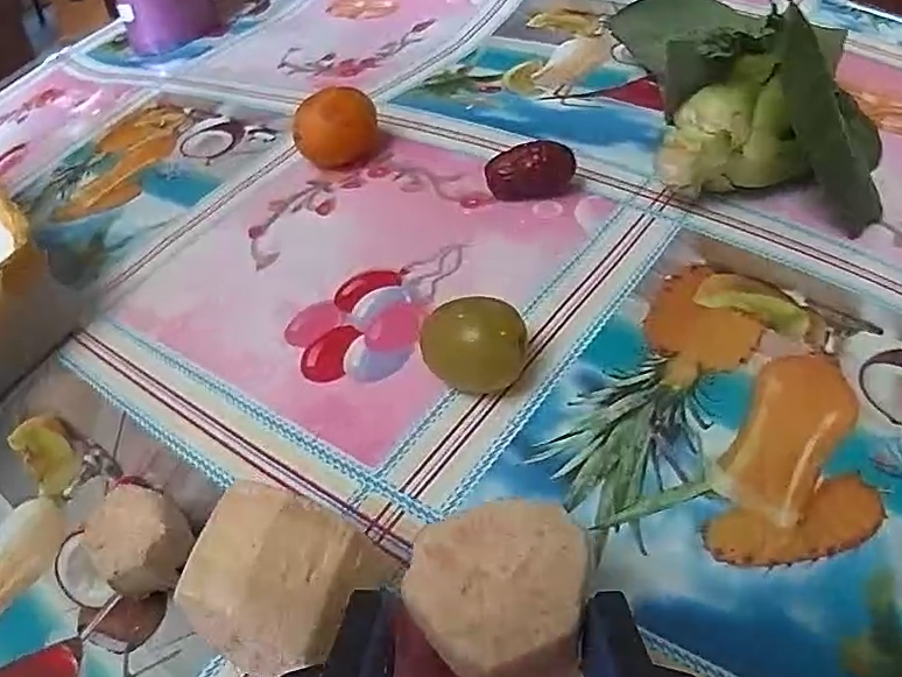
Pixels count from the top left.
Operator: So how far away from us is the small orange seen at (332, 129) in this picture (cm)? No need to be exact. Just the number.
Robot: 24
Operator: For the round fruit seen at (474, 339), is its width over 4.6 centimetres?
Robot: no
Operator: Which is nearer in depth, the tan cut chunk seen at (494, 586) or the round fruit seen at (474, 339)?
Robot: tan cut chunk
